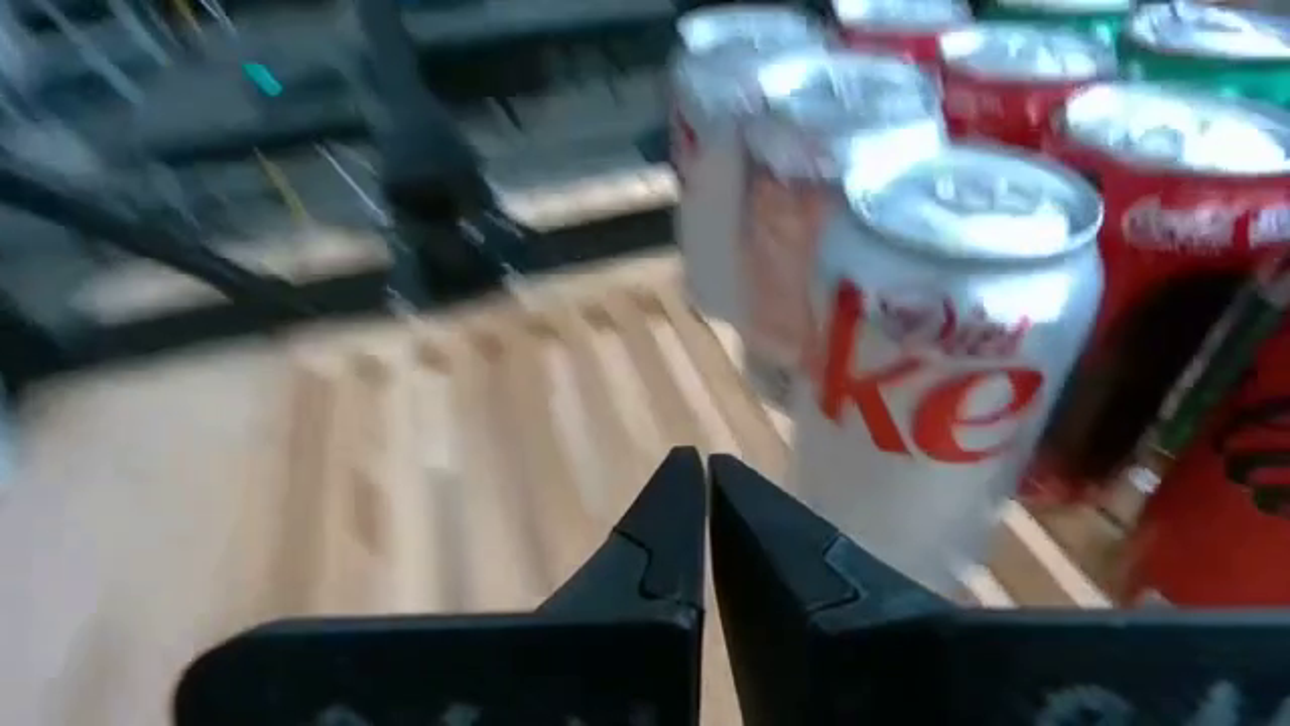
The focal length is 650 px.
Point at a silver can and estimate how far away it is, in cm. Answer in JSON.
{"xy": [956, 293], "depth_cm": 13.1}
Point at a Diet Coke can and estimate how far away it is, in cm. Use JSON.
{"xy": [849, 117], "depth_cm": 18.3}
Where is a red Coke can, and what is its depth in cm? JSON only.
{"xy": [1014, 67], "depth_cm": 20.6}
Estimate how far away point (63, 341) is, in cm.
58.4
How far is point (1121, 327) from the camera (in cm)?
16.9
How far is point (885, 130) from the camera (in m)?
0.178
